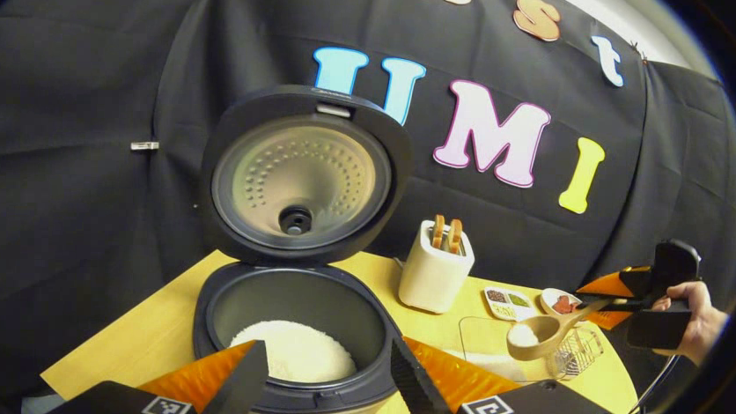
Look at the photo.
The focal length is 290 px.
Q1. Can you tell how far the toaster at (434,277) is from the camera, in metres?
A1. 0.557 metres

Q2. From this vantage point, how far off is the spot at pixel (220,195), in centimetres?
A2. 27.6 centimetres

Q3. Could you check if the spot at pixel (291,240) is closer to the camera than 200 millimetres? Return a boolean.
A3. false

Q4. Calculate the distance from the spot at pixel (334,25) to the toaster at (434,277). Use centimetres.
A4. 85.0 centimetres

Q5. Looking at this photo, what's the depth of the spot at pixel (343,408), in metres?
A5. 0.177 metres

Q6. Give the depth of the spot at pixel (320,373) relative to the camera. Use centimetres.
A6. 28.5 centimetres

